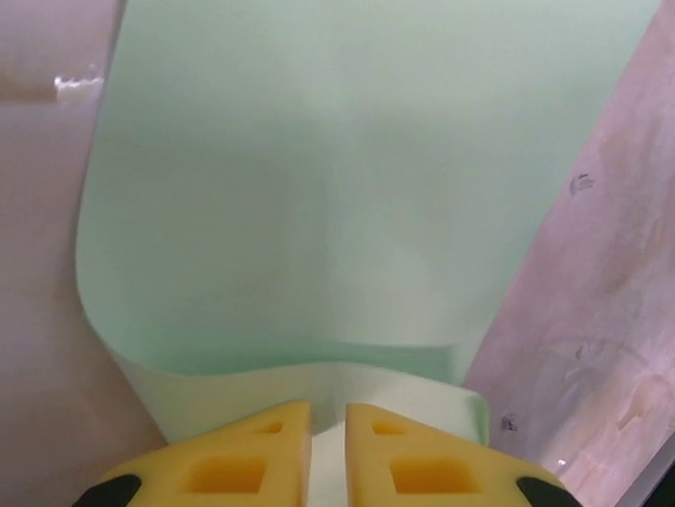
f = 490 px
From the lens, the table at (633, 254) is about 192 millimeters away.
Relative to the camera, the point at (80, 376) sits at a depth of 71 millimeters.
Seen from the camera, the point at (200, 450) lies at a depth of 71 millimeters.
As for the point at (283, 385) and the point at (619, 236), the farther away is the point at (619, 236).
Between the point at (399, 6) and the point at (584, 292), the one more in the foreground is the point at (399, 6).
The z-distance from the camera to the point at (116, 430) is 77 millimeters.
